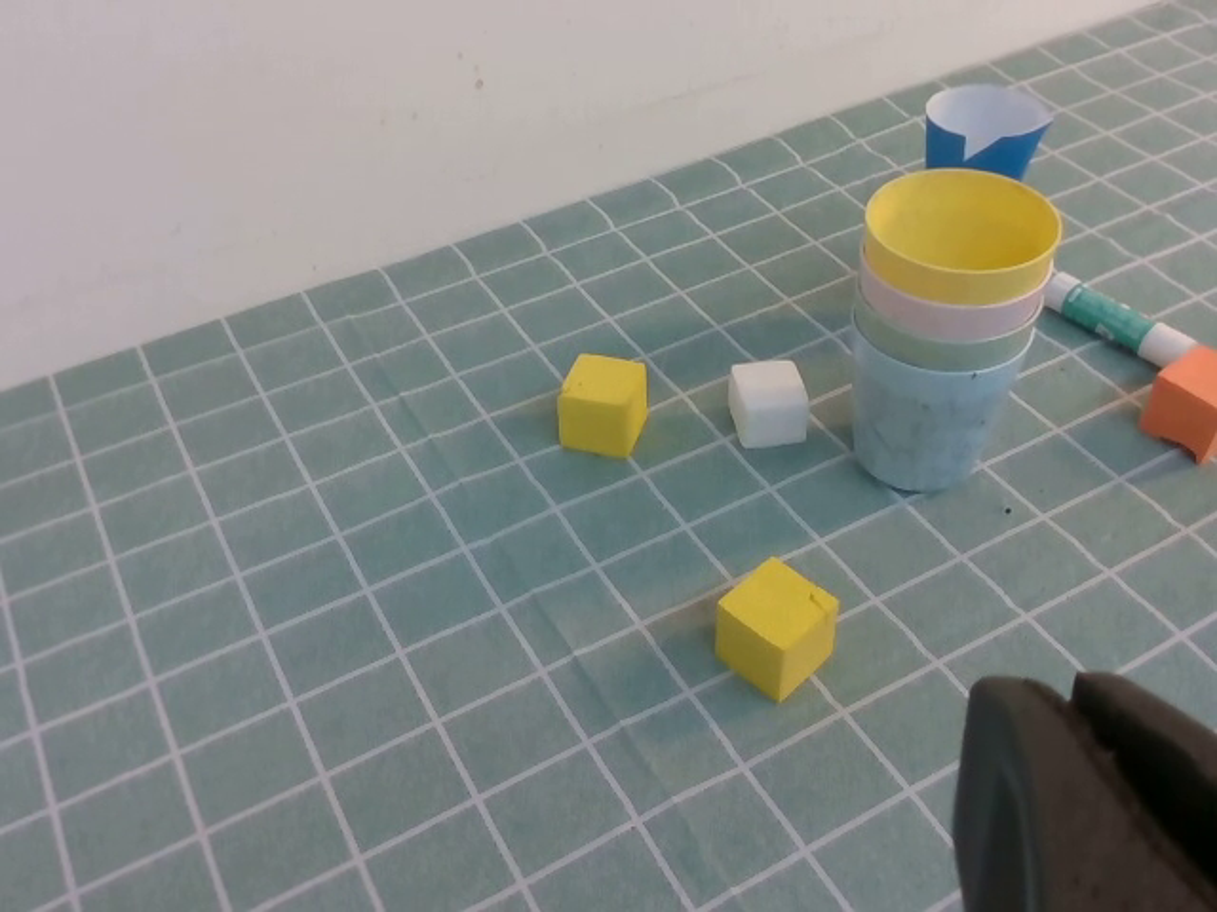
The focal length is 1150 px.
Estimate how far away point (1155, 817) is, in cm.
8.9
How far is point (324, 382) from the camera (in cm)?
64.5
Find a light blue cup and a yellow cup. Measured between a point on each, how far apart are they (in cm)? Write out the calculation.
Light blue cup: at (923, 422), depth ≈ 51.2 cm
Yellow cup: at (957, 236), depth ≈ 50.7 cm
Offset across the image ≈ 8.2 cm
Depth offset = 51.2 − 50.7 = 0.5 cm
Straight-line distance = √(offset across the image² + depth offset²) = √(8.2² + 0.5²) = 8.2 cm
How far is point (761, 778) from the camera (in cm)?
45.3
